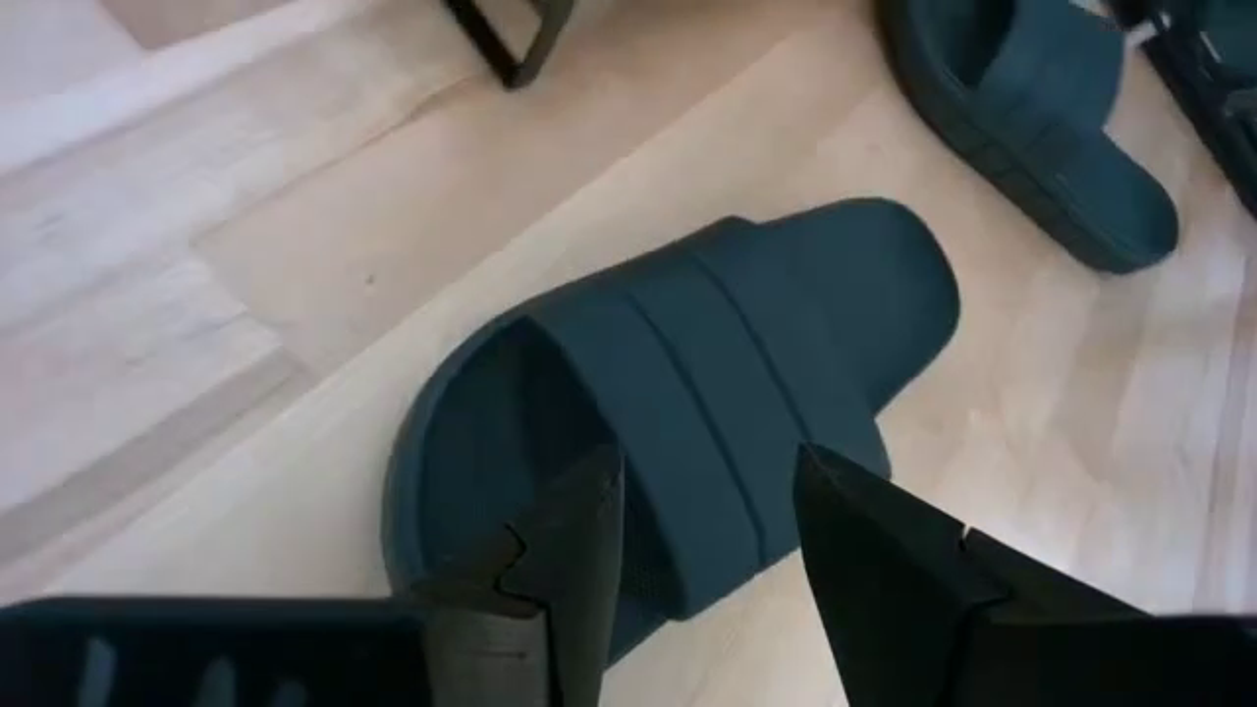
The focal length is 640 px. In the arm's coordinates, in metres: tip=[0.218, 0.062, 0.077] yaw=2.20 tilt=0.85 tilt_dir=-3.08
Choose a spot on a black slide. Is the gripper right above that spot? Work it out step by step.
Black slide: at (731, 350)
Where the gripper would land: (509, 515)
Gap right in the picture ≈ 0.037 m
Gap up in the picture ≈ 0.039 m
Picture right, in the arm's axes = (cos(yaw), sin(yaw)) = (cos(2.20), sin(2.20)) = (-0.589, 0.808)
Picture up, in the arm's axes = (-sin(yaw), cos(yaw)) = (-0.808, -0.589)
Move = gap right × picture right + gap up × picture up = 0.037 × (-0.589, 0.808) + 0.039 × (-0.808, -0.589) = (-0.053, 0.007) m
Goal = tip + move = (0.218, 0.062) + (-0.053, 0.007) = (0.165, 0.069) m
Length of the move = √((-0.053)² + 0.007²) = 0.053 m
Lined up (within 0.02 m)? 0.053 ≥ 0.02, so no
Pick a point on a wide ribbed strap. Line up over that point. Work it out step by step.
Wide ribbed strap: at (1045, 95)
Where the gripper would land: (509, 515)
Gap right in the picture ≈ 0.250 m
Gap up in the picture ≈ 0.216 m
Picture right, in the arm's axes = (cos(yaw), sin(yaw)) = (cos(2.20), sin(2.20)) = (-0.589, 0.808)
Picture up, in the arm's axes = (-sin(yaw), cos(yaw)) = (-0.808, -0.589)
Move = gap right × picture right + gap up × picture up = 0.250 × (-0.589, 0.808) + 0.216 × (-0.808, -0.589) = (-0.322, 0.075) m
Goal = tip + move = (0.218, 0.062) + (-0.322, 0.075) = (-0.104, 0.137) m
Length of the move = √((-0.322)² + 0.075²) = 0.331 m
Lined up already (within 0.02 m)? 0.331 ≥ 0.02, so no
